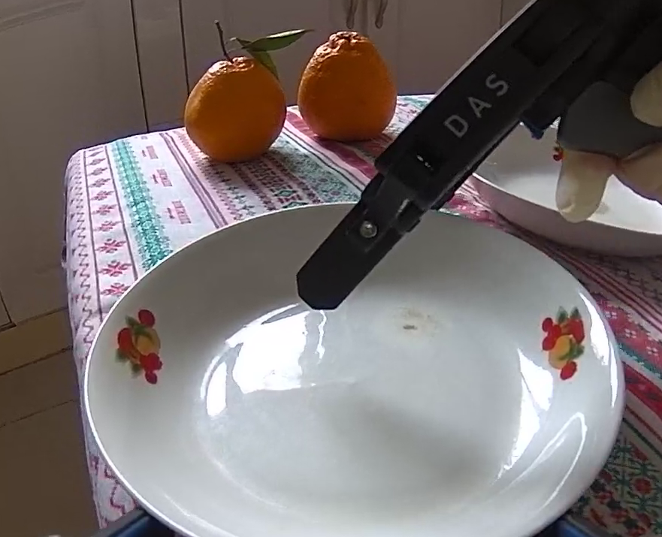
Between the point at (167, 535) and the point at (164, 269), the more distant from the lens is the point at (164, 269).
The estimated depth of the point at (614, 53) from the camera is 0.161 m.
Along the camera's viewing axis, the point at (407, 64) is 1.197 m out.
